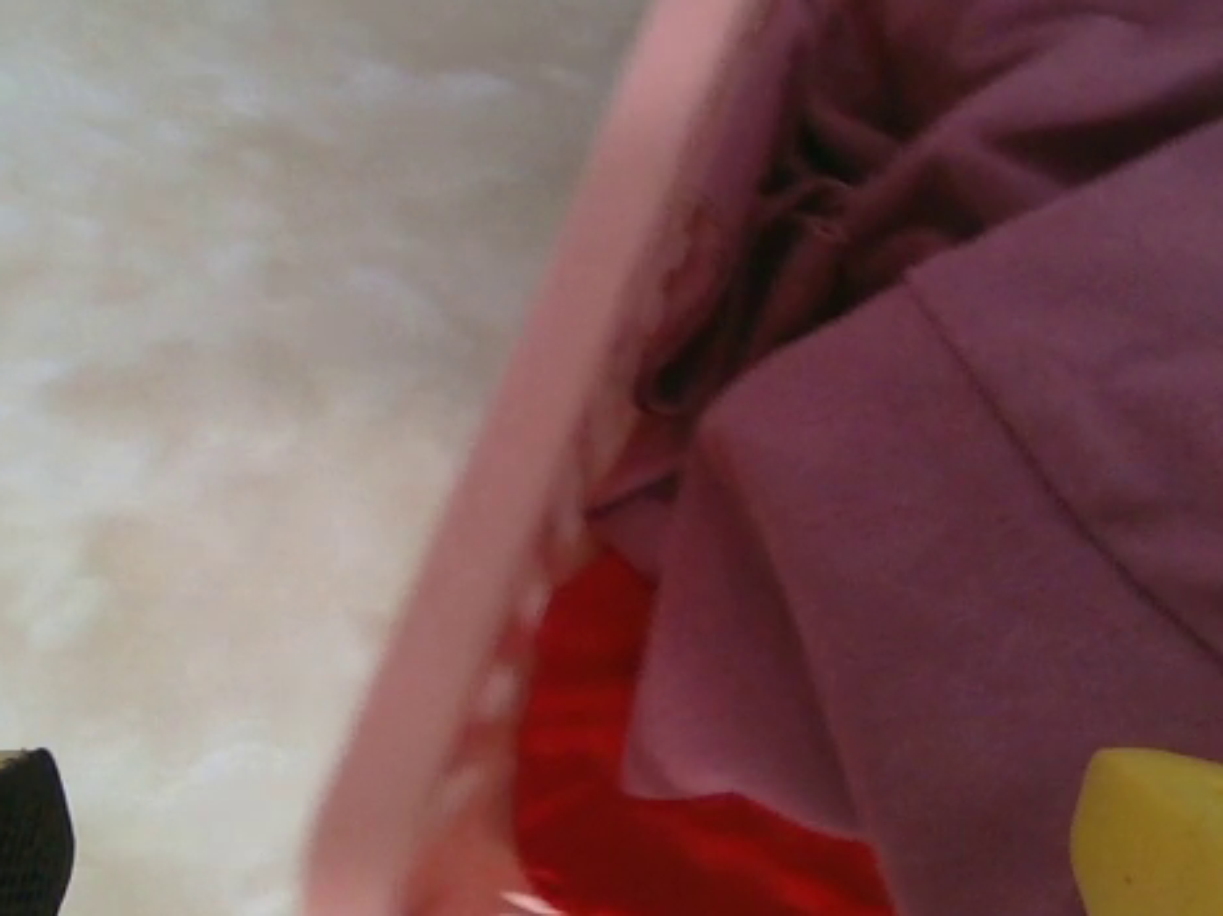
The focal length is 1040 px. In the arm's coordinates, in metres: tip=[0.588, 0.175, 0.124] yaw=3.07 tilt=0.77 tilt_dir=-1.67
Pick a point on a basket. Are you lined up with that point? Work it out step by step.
Basket: pixel (561, 401)
Going straight down, the gripper lands at: (555, 780)
Offset right in the image ≈ 0.000 m
Offset up in the image ≈ 0.046 m
Image right, in the arm's axes = (cos(yaw), sin(yaw)) = (cos(3.07), sin(3.07)) = (-0.997, 0.072)
Image up, in the arm's axes = (-sin(yaw), cos(yaw)) = (-0.072, -0.997)
Move = offset right · image right + offset up · image up = 0.000 · (-0.997, 0.072) + 0.046 · (-0.072, -0.997) = (-0.003, -0.046) m
New position = tip + move = (0.588, 0.175) + (-0.003, -0.046) = (0.585, 0.129) m
Distance to move = √((-0.003)² + (-0.046)²) = 0.046 m
Lined up (within 0.02 m)? 0.046 ≥ 0.02, so no
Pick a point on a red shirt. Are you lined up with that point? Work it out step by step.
Red shirt: pixel (603, 843)
Going straight down, the gripper lands at: (555, 780)
Offset right in the image ≈ 0.009 m
Offset up in the image ≈ -0.010 m
Image right, in the arm's axes = (cos(yaw), sin(yaw)) = (cos(3.07), sin(3.07)) = (-0.997, 0.072)
Image up, in the arm's axes = (-sin(yaw), cos(yaw)) = (-0.072, -0.997)
Move = offset right · image right + offset up · image up = 0.009 · (-0.997, 0.072) + (-0.010) · (-0.072, -0.997) = (-0.008, 0.011) m
New position = tip + move = (0.588, 0.175) + (-0.008, 0.011) = (0.580, 0.186) m
Distance to move = √((-0.008)² + 0.011²) = 0.014 m
Lined up (within 0.02 m)? 0.014 < 0.02, so yes
